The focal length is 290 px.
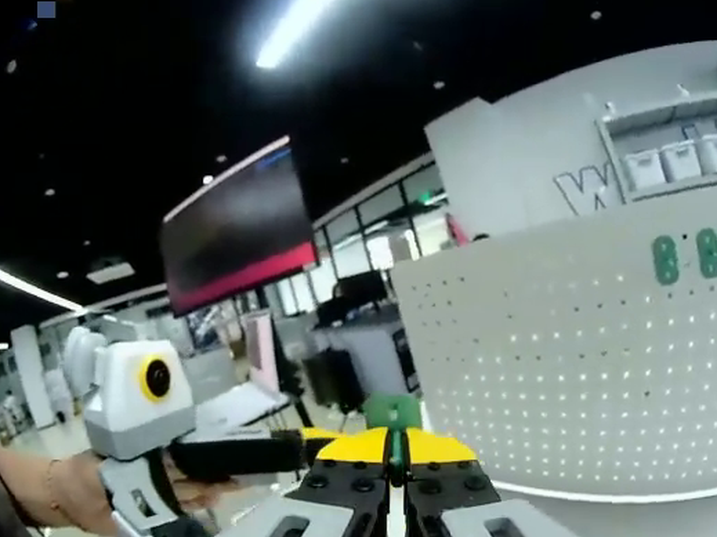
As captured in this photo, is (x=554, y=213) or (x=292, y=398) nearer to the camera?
(x=292, y=398)

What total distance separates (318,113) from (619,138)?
2.708 m

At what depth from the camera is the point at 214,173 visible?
115.42 inches

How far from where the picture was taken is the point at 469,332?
333mm

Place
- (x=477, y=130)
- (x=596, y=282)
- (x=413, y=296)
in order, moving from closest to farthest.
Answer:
(x=596, y=282), (x=413, y=296), (x=477, y=130)

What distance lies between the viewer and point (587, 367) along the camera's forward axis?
220 millimetres

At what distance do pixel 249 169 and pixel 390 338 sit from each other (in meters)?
1.975

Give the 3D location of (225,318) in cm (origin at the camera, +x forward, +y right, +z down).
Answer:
(446.4, -221.6, 77.2)

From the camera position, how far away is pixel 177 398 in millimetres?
144

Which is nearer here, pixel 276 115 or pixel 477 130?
pixel 276 115

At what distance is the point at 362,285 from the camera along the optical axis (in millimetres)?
3267

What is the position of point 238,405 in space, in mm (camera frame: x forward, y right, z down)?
(770, -379, 402)

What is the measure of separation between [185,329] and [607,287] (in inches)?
236.42

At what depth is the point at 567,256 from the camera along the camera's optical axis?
230 mm

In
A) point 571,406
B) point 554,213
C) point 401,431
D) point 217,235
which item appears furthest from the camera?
point 554,213

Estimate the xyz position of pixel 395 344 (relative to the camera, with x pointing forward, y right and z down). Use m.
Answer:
(2.411, 0.310, 0.643)

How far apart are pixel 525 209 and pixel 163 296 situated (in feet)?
21.689

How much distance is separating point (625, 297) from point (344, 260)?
210.42 inches

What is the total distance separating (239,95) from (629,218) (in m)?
2.526

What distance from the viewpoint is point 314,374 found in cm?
269.9

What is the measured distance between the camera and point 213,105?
1.907 m

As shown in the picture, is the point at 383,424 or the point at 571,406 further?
the point at 571,406

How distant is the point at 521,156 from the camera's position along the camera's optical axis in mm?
2363
